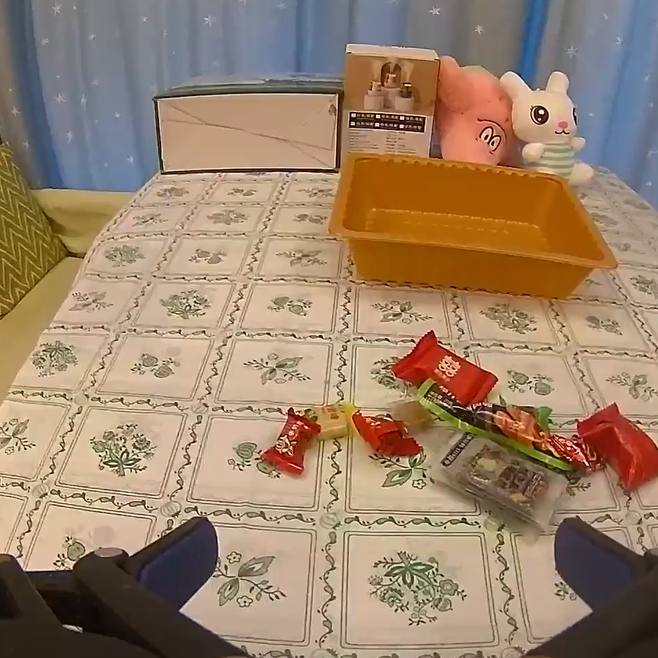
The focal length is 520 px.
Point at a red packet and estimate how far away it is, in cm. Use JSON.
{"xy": [287, 454], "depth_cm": 32.9}
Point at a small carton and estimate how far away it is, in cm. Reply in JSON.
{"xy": [390, 86], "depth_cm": 63.9}
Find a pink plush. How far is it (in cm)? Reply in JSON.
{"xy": [475, 104], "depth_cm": 67.9}
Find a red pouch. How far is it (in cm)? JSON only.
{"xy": [613, 435], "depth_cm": 34.0}
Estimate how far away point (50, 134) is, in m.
1.072
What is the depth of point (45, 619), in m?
0.062
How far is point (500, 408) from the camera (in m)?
0.340
